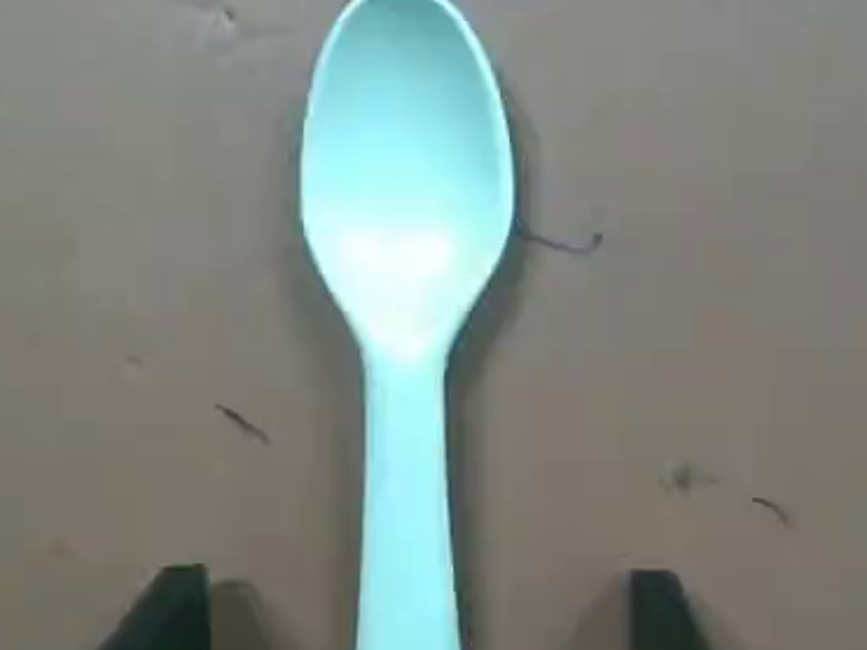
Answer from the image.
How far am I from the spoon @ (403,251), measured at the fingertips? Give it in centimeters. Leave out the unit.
6.1
